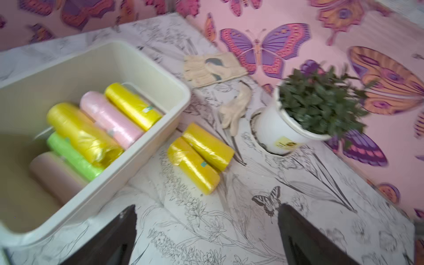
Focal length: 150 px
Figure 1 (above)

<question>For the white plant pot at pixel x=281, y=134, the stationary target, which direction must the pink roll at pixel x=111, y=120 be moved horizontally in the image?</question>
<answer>right</answer>
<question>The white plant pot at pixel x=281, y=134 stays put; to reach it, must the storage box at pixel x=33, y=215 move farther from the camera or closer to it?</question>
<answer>farther</answer>
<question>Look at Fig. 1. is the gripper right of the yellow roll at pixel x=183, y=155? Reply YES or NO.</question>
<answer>YES</answer>
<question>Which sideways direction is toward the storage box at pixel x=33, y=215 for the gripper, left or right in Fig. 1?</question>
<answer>left</answer>
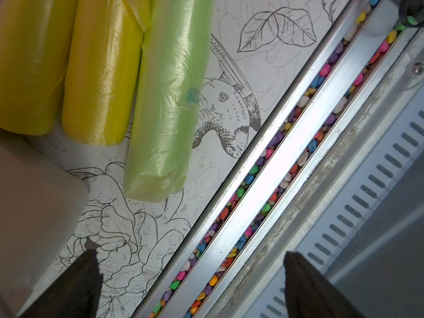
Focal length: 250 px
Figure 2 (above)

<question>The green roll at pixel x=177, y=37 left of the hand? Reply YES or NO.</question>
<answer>YES</answer>
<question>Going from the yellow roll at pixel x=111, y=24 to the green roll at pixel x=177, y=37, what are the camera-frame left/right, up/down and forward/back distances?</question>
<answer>right by 4.4 centimetres / down by 0.7 centimetres / forward by 0.3 centimetres</answer>
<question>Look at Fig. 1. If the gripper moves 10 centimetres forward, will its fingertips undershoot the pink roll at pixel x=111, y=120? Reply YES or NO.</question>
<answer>YES</answer>
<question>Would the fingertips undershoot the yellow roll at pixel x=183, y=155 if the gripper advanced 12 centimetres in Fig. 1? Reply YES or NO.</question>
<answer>YES</answer>
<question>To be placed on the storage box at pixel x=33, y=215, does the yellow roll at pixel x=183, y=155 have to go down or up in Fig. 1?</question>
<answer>down</answer>
